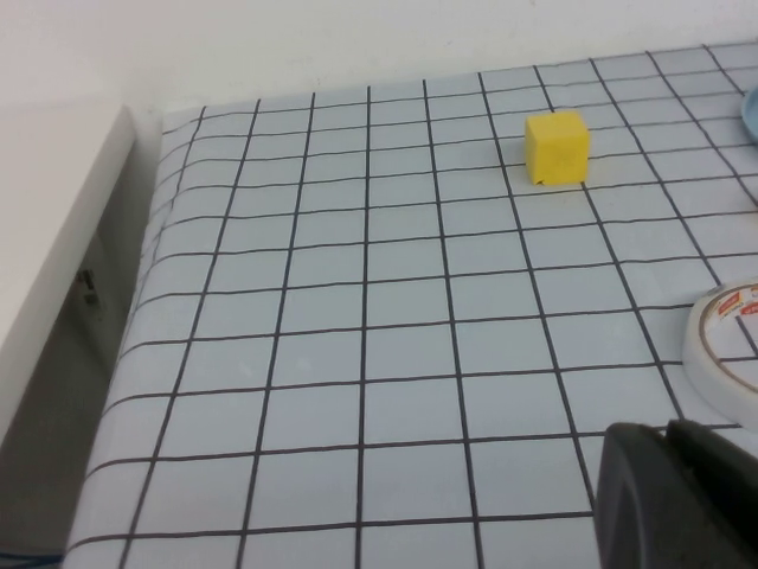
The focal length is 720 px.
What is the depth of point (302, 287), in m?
0.439
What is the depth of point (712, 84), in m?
0.602
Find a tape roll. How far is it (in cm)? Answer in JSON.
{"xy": [728, 344], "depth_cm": 36.8}
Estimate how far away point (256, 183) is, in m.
0.543
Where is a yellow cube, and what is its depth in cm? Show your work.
Location: (557, 147)
Edge pixels: (557, 112), (557, 184)
Apparent span = 184 - 112 = 72 px
True span ≈ 5.0 cm
Distance = focal length * true span / apparent span = 720 * 5.0 / 72 = 50.0 cm
